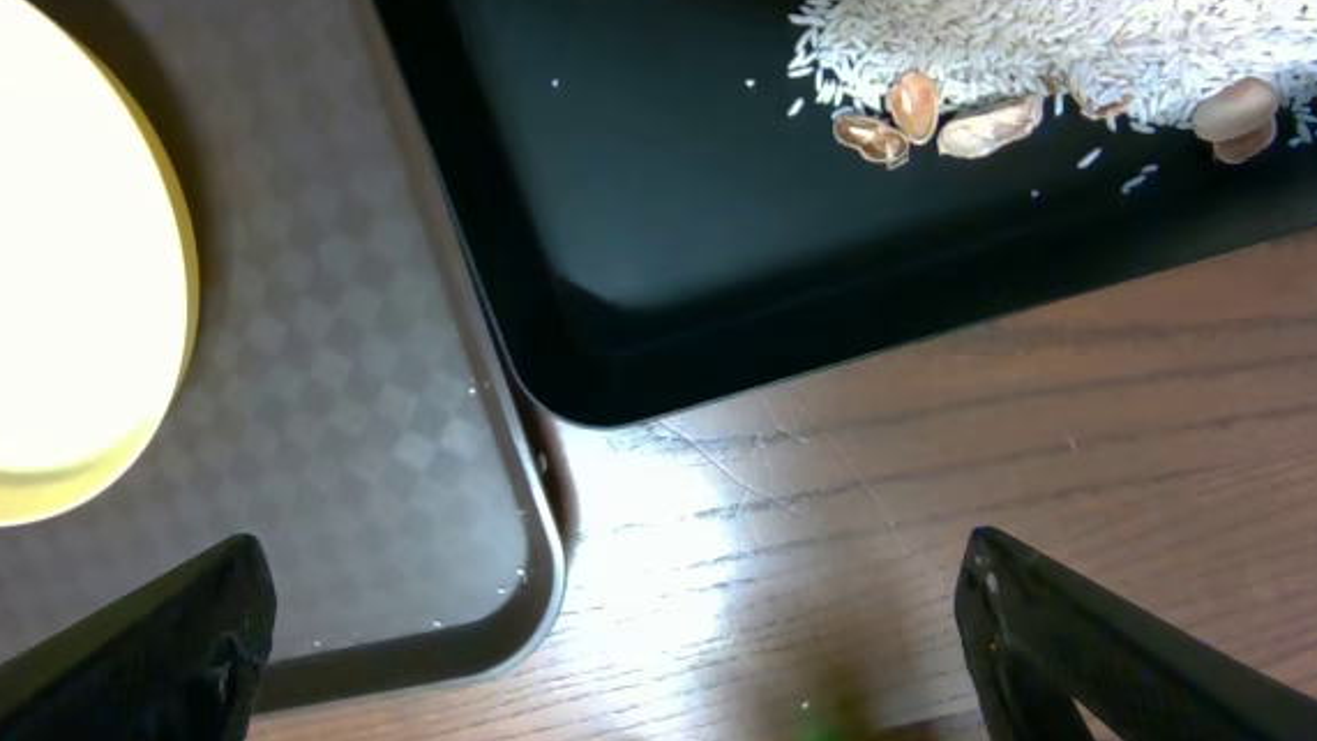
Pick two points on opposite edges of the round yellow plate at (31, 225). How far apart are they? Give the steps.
True size ~ 17.7 cm
Opposite edges: (32, 5), (32, 520)
Size in pixels = 520 - 5 = 515 px
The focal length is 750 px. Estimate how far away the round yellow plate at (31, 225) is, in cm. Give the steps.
Depth = focal length * true size / size in pixels = 750 * 17.7 / 515 = 25.8 cm
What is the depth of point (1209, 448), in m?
0.227
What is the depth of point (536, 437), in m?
0.249
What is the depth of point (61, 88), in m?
0.234
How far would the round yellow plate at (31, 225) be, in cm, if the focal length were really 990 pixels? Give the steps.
Depth = focal length * true size / size in pixels = 990 * 17.7 / 515 = 34.0 cm
